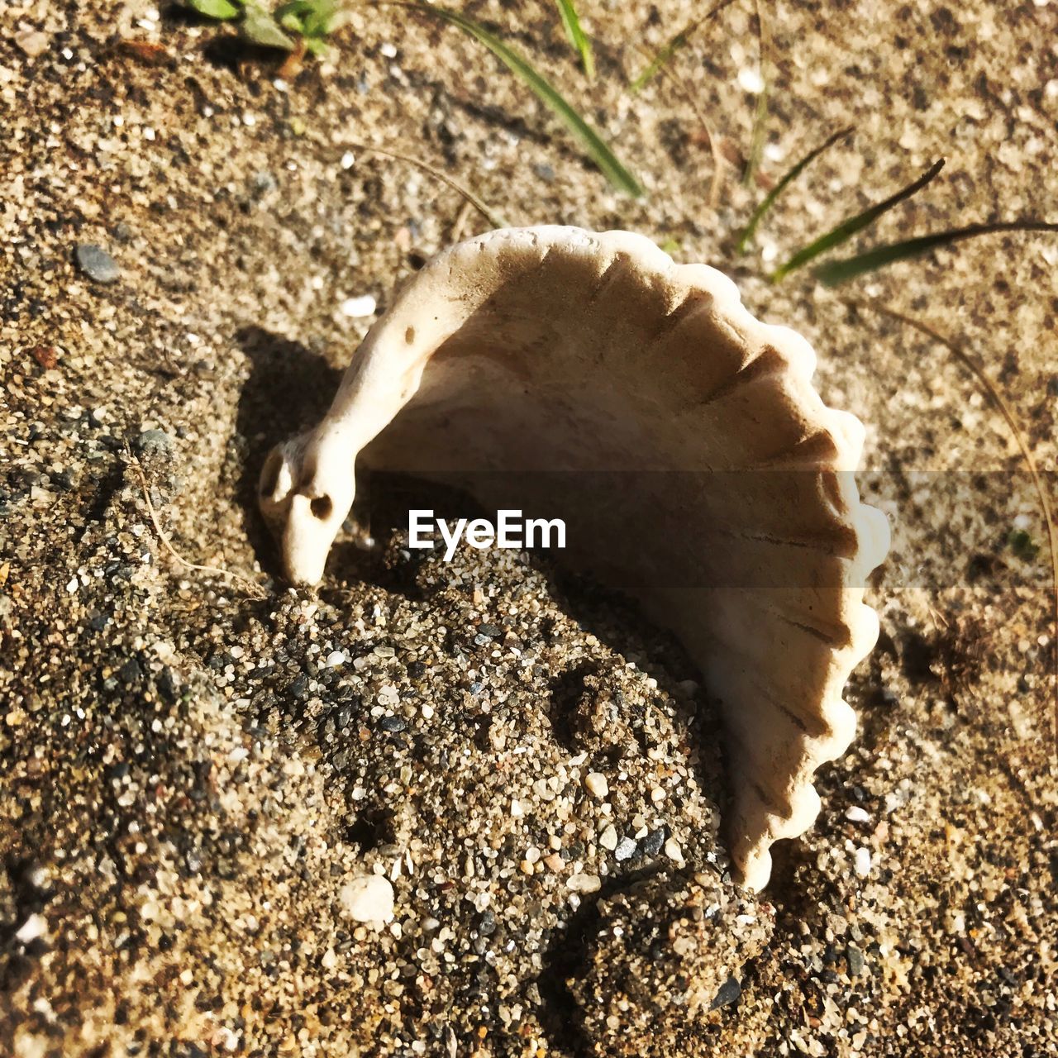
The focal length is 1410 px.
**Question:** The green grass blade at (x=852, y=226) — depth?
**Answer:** 16.5 cm

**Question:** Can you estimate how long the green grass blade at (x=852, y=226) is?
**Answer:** 2.4 cm

